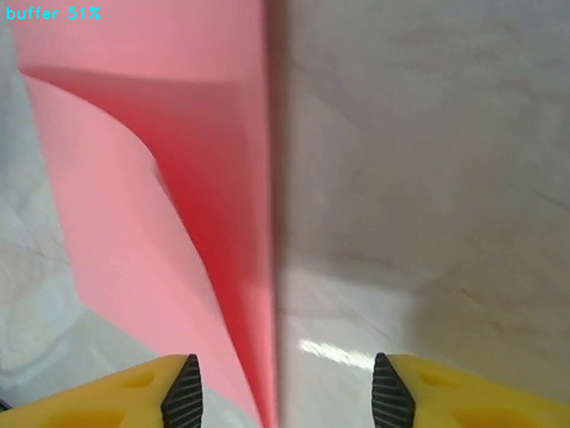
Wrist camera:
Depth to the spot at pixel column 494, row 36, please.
I'd estimate 6.6 cm.
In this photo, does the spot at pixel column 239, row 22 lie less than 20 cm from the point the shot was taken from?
yes
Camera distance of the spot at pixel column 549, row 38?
Roughly 6.2 cm from the viewpoint.
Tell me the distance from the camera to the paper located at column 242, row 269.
12.0 cm or so.
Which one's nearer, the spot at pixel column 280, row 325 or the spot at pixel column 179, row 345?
The spot at pixel column 280, row 325 is the nearer one.
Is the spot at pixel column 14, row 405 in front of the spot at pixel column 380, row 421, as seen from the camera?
no
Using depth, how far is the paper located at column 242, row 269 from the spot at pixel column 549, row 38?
It's about 8.2 cm.
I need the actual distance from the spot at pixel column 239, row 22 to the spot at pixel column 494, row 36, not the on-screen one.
My estimate is 4.6 cm.
